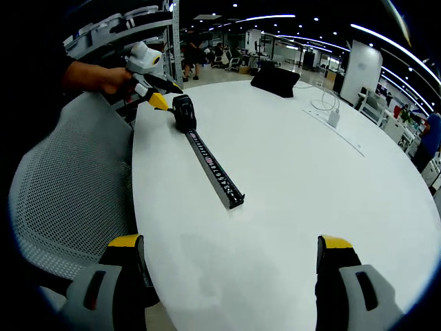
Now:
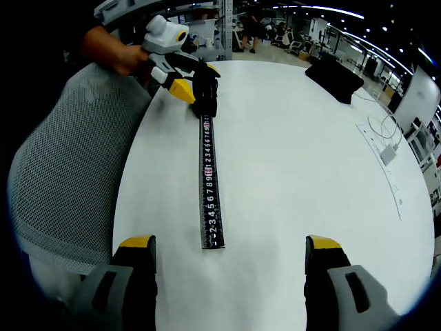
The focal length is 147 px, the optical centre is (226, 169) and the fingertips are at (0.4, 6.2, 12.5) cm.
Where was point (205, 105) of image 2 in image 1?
[185, 122]
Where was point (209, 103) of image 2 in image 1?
[187, 119]
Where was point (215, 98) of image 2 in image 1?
[191, 113]
